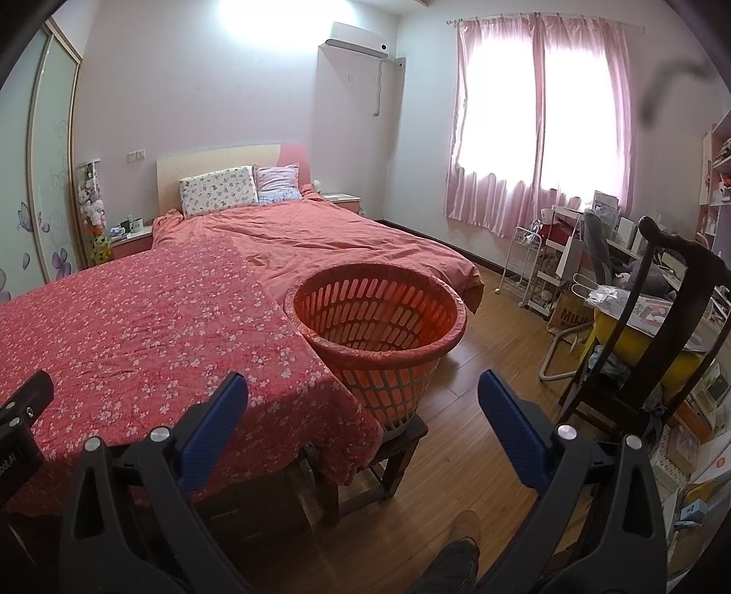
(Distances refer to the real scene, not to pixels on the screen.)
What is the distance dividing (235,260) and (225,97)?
7.996ft

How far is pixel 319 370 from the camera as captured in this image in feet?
0.896

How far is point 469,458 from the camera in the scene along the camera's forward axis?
2.892 feet

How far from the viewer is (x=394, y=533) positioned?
65.0cm

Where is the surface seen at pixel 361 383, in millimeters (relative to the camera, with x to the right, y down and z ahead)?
(-3, 107, 346)

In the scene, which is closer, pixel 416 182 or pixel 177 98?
pixel 177 98

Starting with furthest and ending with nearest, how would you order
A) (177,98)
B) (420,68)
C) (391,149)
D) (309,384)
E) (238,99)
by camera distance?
(391,149) → (420,68) → (238,99) → (177,98) → (309,384)

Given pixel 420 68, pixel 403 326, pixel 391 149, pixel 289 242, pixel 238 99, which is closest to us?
pixel 403 326

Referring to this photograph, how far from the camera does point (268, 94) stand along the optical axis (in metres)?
2.060

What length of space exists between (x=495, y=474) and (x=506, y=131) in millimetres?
2504

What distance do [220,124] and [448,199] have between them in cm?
234.4

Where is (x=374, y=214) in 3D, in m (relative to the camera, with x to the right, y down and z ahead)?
(0.136, -1.073, 3.446)

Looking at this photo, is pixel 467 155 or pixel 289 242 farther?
pixel 467 155

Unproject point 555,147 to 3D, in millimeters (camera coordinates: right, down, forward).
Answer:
(1520, -1198, 1601)

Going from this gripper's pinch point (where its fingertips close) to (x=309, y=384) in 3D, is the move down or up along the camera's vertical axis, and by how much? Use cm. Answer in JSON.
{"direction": "down", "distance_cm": 4.5}

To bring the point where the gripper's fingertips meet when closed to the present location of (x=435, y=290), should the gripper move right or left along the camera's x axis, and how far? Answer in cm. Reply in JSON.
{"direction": "right", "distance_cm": 12.6}

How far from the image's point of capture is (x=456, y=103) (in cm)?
217.0

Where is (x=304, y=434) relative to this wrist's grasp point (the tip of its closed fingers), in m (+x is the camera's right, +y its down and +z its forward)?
(-0.066, 0.111, 0.148)

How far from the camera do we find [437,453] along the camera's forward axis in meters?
0.910

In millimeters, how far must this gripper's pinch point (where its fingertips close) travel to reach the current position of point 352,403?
173

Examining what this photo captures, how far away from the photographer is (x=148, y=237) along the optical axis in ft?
5.535

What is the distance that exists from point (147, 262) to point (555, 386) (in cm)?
172.7

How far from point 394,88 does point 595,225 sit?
9.879 ft

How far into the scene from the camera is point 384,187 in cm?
336.6

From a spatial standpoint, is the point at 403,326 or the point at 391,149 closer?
the point at 403,326

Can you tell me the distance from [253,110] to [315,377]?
2770 mm

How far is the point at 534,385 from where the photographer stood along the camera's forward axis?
3.923 feet
